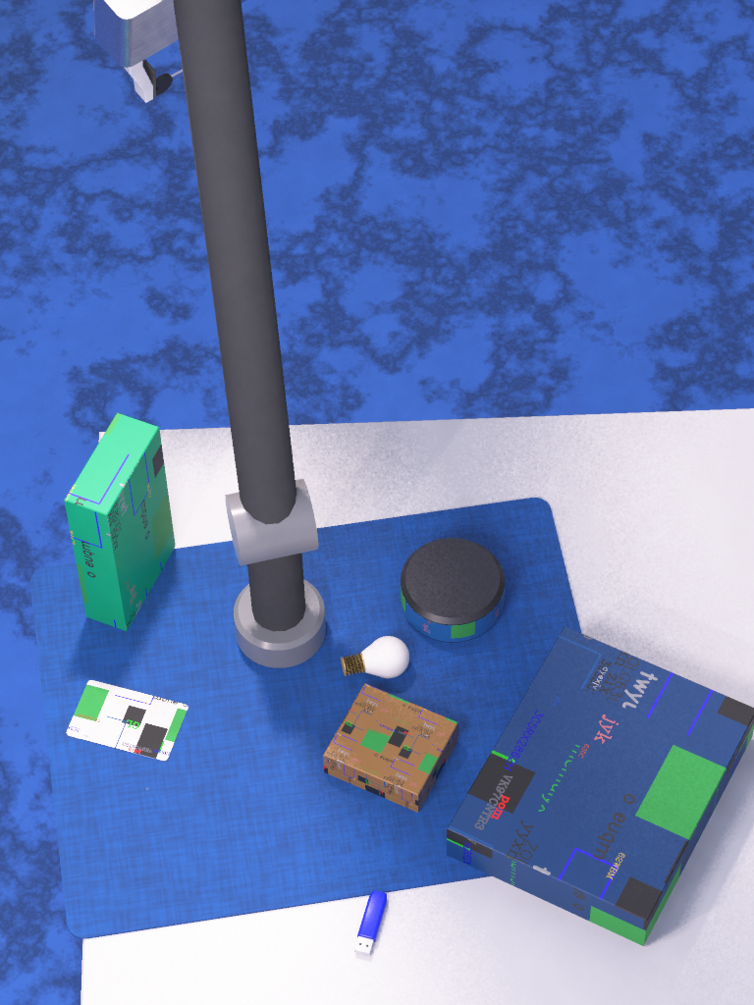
Tell me how far into the scene the box at (601, 784) sits, measured from the camera.
(1) 1.45 meters
(2) 1.02 meters
(3) 2.96 meters
(4) 2.07 meters
(4) 2.07 meters

Any idea how far the bulb at (379, 659) is from the card at (127, 720)?
(1) 0.21 meters
(2) 0.12 meters
(1) 0.21 meters

Guess how far the bulb at (379, 659) is from the lens.
(1) 0.52 meters
(2) 1.06 meters
(3) 0.25 meters
(4) 2.16 meters
(4) 2.16 meters

